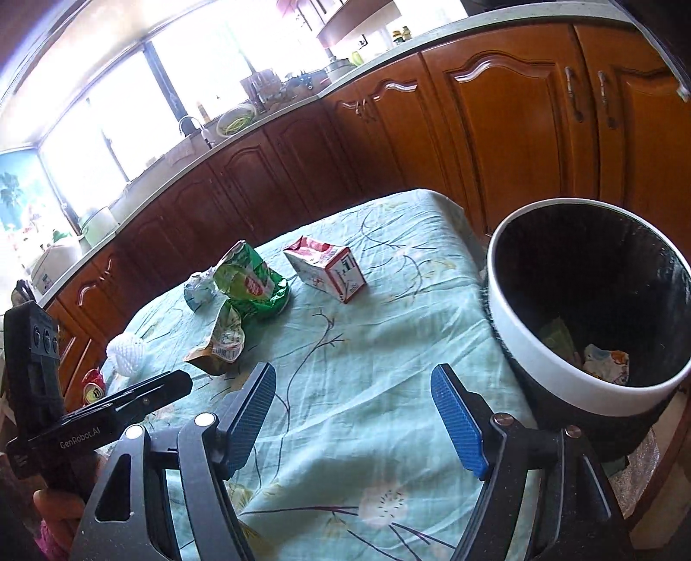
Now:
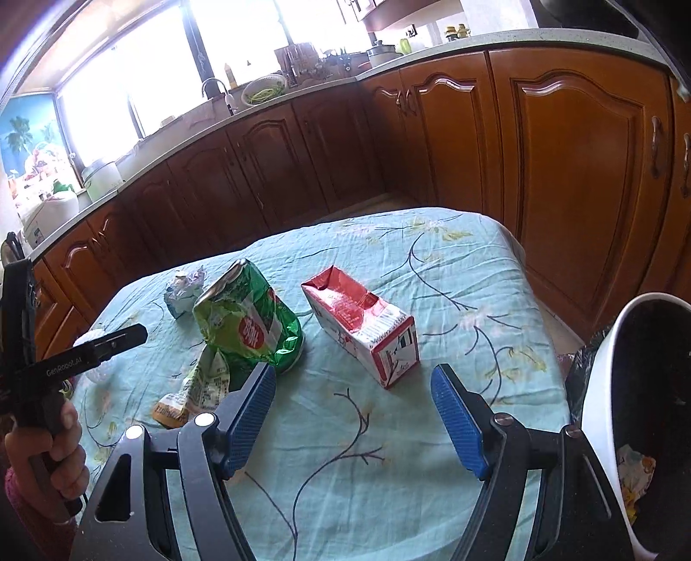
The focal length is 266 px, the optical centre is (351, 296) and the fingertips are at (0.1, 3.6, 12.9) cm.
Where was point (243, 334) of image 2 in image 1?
[248, 286]
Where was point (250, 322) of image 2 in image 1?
[252, 280]
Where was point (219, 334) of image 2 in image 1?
[232, 288]
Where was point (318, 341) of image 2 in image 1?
[301, 291]
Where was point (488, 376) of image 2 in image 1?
[413, 280]
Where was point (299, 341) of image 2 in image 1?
[286, 291]
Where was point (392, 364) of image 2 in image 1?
[344, 283]
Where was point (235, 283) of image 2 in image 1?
[239, 254]
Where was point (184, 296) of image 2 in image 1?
[200, 288]
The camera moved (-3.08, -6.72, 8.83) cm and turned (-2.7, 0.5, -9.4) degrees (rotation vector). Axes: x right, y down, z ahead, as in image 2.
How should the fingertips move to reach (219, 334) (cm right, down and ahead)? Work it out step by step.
In image 1: (232, 288)
Lens distortion: too large to triangulate
Estimated depth: about 16.2 cm
Right of the camera: about -8.9 cm
Down from the camera: about 2.6 cm
Offset = (right, down, depth) - fingertips = (-8.9, 2.6, 16.2) - (0.1, 3.6, 12.9) = (-9.0, -1.0, 3.3) cm
Between the fingers? no
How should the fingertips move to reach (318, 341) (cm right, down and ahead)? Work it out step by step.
In image 1: (301, 291)
Lens distortion: small
Without the rotation = (301, 291) rotated by (2.7, -0.5, 9.4) degrees = (301, 270)
Disparity in y = 270 - 341 = -71 px
Pixels from centre = 270 - 296 = -26 px
Depth = (focal length * move down - pixels from centre * move ahead) / disparity = (266 * (-6.72) - (-26) * 8.83) / (-71) = (-1787.52 - (-229.58)) / (-71) = -1557.94 / (-71) = 21.9 cm
Right of the camera = (x - centre x) * depth / focal length = (318 - 351) * 21.9 / 266 = -2.7 cm
Down from the camera = (y - centre y) * depth / focal length = (341 - 296) * 21.9 / 266 = 3.7 cm
Offset = (right, down, depth) - fingertips = (-2.7, 3.7, 21.9) - (0.1, 3.6, 12.9) = (-2.8, 0.1, 9.0) cm
Between the fingers? no
